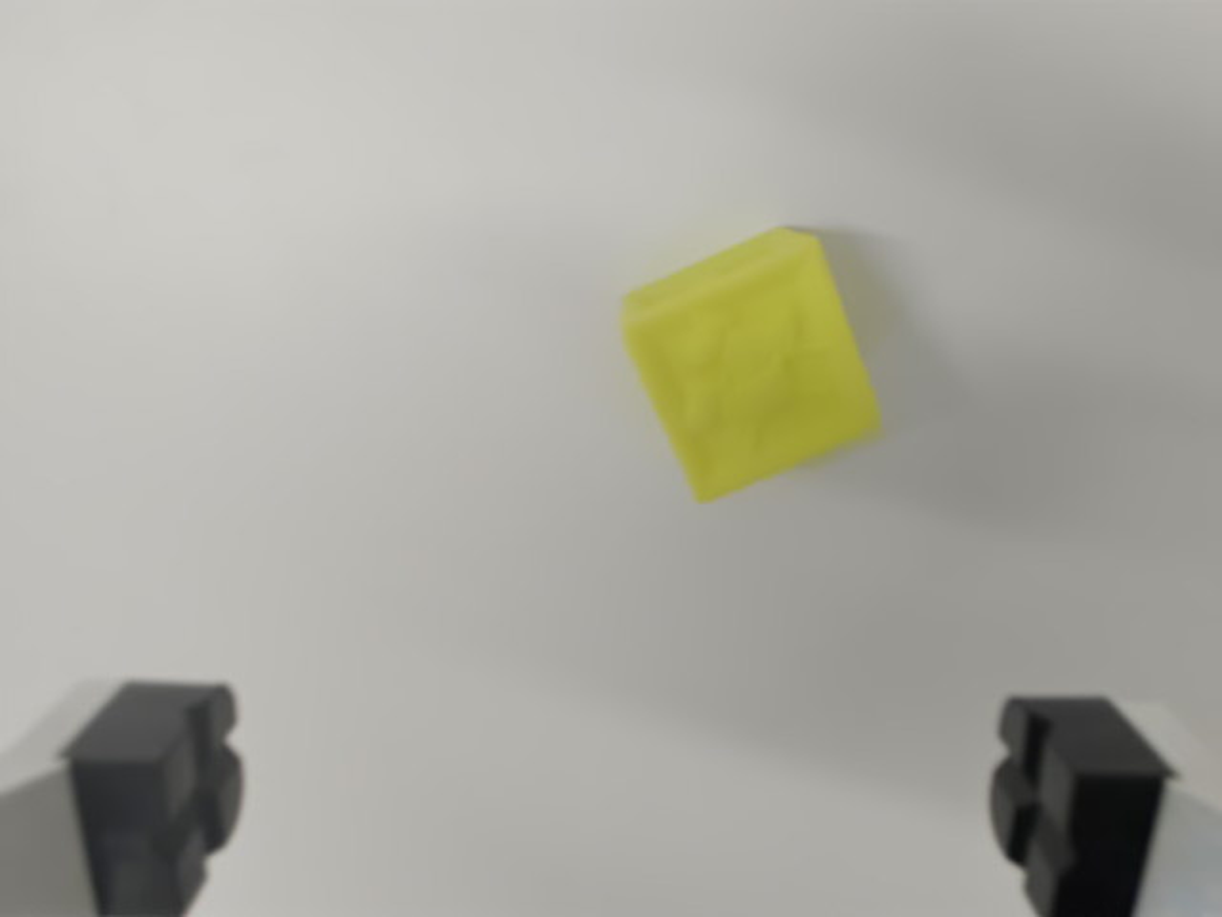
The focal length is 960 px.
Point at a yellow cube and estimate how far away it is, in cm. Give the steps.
Location: (739, 342)
Edge pixels: (653, 402), (846, 321)
Size in the image = √((846 − 653)² + (402 − 321)²) = 209 px
True size ≈ 5.3 cm
Distance from the camera = focal length × true size / size in the image = 960 × 5.3 / 209 = 24.3 cm
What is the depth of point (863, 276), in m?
0.294
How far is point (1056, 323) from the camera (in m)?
0.299
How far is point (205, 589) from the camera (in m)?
0.319
